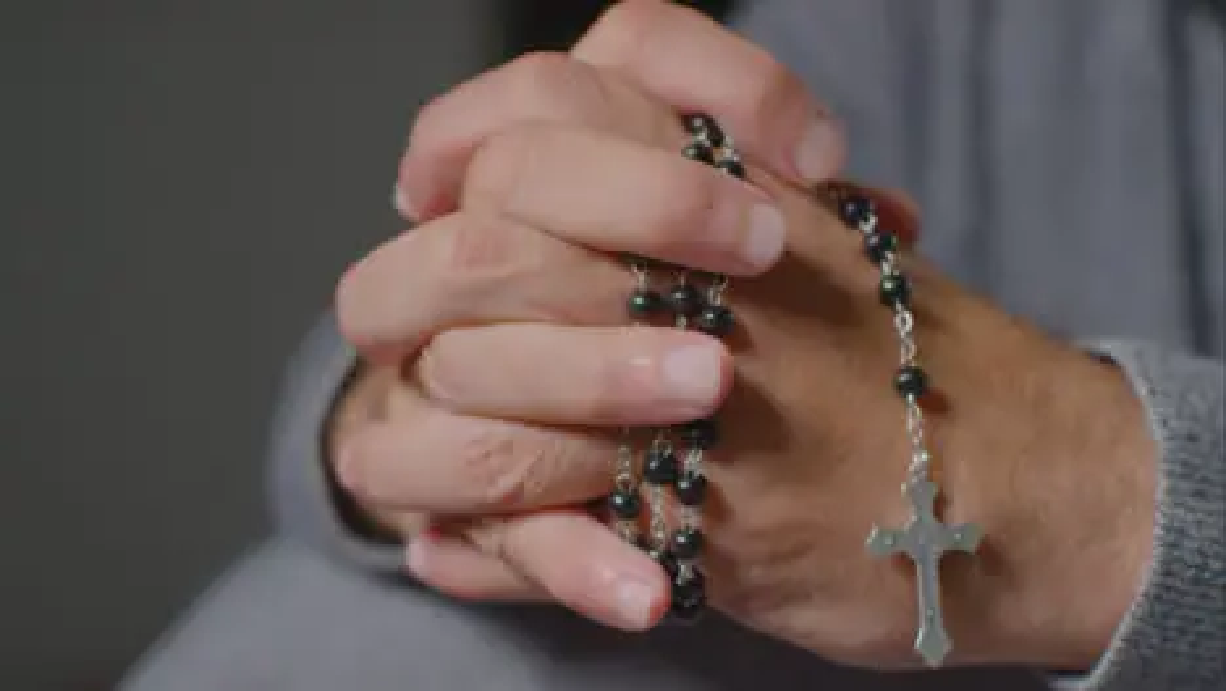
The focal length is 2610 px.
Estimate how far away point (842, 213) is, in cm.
51.2
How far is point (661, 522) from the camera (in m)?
0.481
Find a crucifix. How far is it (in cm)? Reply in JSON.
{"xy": [926, 561], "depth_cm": 48.9}
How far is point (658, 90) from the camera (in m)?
0.509
